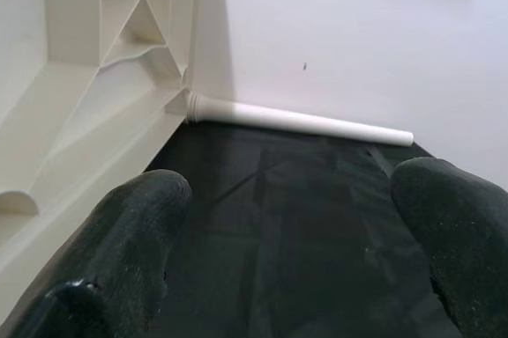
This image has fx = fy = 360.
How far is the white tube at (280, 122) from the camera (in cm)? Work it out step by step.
Actual size ~ 39.3 cm
Edge pixels: (189, 106), (406, 146)
Apparent size = sqrt((406 - 189)**2 + (146 - 106)**2) = 221 px
Distance from the camera = focal length * actual size / apparent size = 360 * 39.3 / 221 = 64.0 cm
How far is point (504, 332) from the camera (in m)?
0.06
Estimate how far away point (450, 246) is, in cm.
7.7
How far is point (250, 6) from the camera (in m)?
0.57
